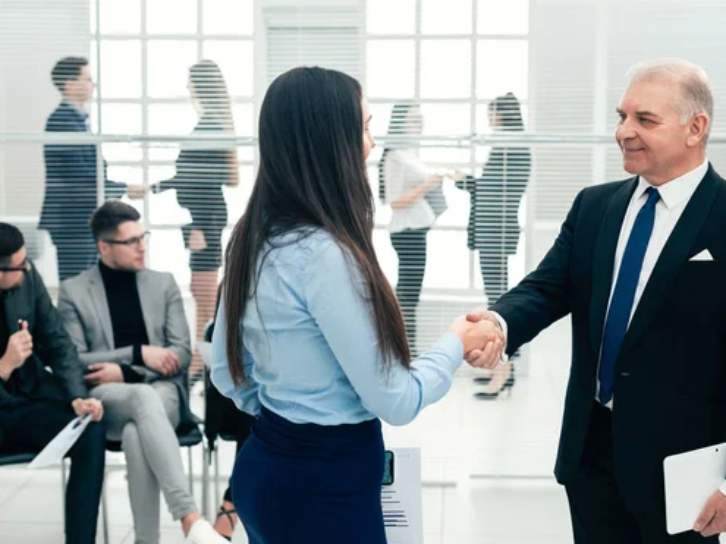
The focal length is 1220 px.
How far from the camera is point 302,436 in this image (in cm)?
227

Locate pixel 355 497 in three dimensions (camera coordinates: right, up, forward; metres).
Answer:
(-0.01, -0.42, 2.29)

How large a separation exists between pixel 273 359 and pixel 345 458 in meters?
0.23

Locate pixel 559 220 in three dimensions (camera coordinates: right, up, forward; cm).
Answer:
(82, 21, 508)

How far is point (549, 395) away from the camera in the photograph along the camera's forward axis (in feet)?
16.8

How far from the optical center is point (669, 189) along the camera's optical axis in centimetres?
252

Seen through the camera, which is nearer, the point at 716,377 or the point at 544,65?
the point at 716,377

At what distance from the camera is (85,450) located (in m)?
4.17

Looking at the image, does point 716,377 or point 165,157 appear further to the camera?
point 165,157

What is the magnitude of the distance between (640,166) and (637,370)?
0.42m

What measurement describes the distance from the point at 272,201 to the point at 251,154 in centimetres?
289

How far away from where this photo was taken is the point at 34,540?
4.55 metres

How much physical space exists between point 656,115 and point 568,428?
0.69m

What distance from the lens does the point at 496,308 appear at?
9.48ft

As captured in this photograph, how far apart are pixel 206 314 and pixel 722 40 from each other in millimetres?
2406

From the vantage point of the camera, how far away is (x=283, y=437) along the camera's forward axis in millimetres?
2291

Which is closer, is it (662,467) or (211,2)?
(662,467)

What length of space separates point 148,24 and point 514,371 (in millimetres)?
2115

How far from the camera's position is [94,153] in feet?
16.7

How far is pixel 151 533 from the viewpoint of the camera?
4136mm

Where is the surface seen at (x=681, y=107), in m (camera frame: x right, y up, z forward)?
(0.64, 0.33, 2.47)
